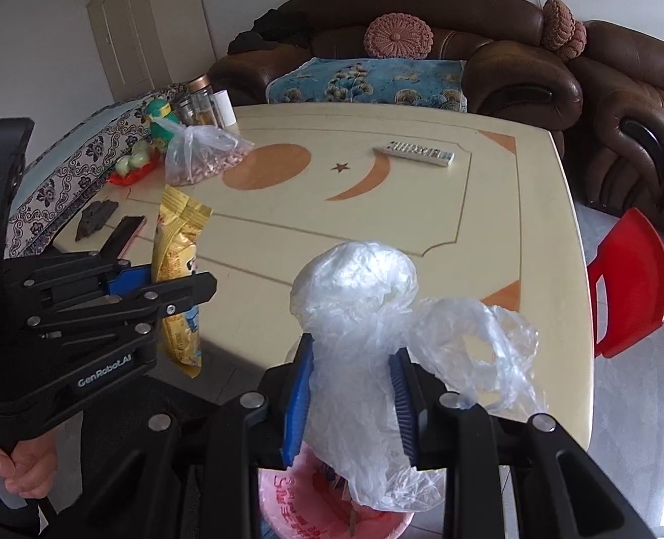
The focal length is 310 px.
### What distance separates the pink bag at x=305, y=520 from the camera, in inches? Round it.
The pink bag at x=305, y=520 appears at a camera distance of 17 inches.

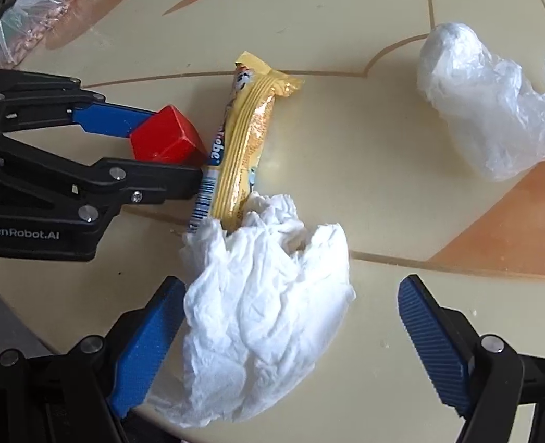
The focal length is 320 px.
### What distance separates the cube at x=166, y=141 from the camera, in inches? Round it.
The cube at x=166, y=141 appears at a camera distance of 6 inches.

